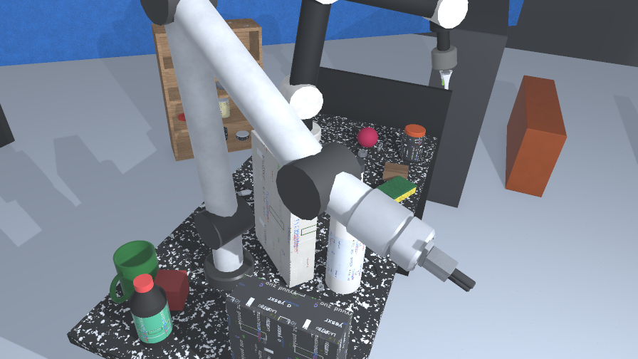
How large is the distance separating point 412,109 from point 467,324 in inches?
34.57

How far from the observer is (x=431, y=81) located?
2000 mm

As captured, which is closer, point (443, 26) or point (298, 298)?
point (298, 298)

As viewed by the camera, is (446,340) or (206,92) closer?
(206,92)

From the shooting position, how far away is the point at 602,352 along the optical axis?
1599 millimetres

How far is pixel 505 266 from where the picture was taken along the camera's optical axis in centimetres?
195.0

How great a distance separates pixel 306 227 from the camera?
82.0cm

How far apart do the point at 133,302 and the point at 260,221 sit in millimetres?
324

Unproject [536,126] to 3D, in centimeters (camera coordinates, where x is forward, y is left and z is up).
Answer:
(228.1, -116.6, 28.4)

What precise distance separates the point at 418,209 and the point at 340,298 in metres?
0.876

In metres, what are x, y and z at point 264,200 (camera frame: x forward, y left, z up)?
(0.896, 0.115, -0.044)

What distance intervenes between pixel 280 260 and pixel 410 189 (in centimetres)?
45.2

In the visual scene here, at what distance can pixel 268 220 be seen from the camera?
0.908 m

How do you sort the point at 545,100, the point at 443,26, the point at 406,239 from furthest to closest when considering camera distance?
1. the point at 545,100
2. the point at 443,26
3. the point at 406,239

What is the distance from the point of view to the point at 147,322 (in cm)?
72.1

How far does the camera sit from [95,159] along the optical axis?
252.4cm

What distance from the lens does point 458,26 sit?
188.1 cm

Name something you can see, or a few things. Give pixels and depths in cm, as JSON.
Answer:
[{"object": "sponge", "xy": [398, 188], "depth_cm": 116.8}, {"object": "jar", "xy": [412, 142], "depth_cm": 129.7}, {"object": "ball", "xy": [367, 137], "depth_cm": 135.7}, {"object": "mug", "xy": [130, 258], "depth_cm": 86.2}]
